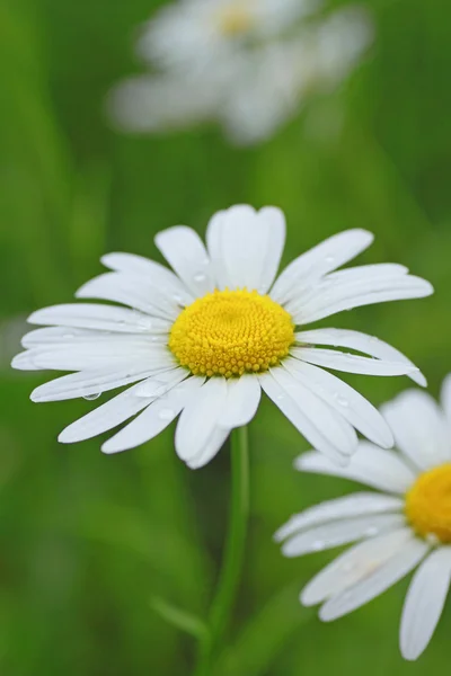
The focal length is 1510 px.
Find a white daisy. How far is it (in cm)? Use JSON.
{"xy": [222, 337], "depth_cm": 17.7}
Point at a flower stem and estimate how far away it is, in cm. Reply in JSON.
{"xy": [230, 553], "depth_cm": 17.7}
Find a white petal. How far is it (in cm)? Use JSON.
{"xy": [96, 355], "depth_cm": 17.6}
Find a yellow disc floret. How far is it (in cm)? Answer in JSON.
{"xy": [231, 334], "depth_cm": 17.7}
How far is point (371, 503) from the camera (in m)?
0.19
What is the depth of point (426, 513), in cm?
18.2
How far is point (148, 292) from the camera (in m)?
0.19
